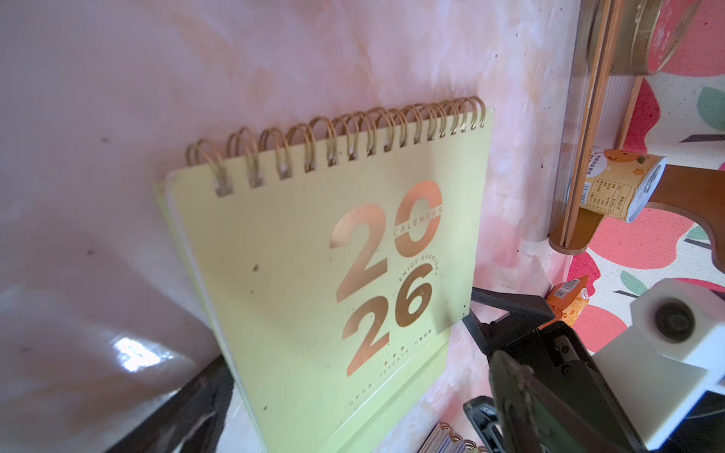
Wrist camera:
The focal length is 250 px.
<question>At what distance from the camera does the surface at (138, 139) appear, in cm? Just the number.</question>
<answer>6.1</answer>
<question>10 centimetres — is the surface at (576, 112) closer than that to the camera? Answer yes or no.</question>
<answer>no</answer>
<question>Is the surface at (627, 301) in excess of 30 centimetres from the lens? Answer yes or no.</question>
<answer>yes</answer>
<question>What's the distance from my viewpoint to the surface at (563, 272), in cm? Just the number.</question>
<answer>52.4</answer>
